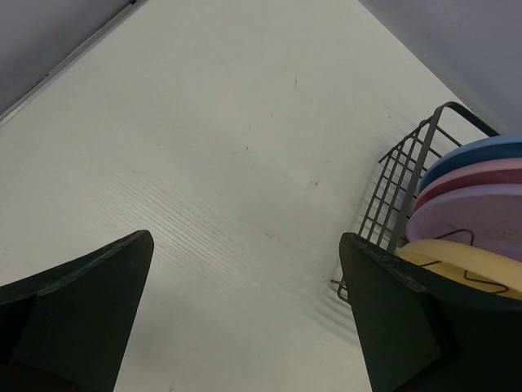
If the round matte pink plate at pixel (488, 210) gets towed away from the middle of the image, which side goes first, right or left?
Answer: right
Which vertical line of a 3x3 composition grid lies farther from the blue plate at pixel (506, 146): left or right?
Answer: left
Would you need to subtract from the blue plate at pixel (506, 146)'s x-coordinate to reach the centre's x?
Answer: yes
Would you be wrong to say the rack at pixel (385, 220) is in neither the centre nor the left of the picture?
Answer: no
